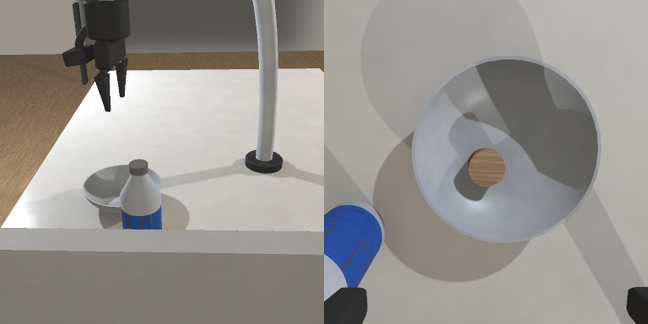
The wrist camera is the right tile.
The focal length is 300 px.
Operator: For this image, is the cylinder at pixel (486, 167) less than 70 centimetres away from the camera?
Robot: yes
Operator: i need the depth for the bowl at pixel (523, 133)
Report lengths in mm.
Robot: 309 millimetres
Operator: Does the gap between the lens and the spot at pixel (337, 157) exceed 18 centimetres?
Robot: yes
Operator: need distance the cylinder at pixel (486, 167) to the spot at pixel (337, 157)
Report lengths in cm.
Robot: 15.6 centimetres
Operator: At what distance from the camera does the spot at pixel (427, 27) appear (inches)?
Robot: 11.3 inches
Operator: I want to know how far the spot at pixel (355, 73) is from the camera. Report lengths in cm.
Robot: 28.7 centimetres
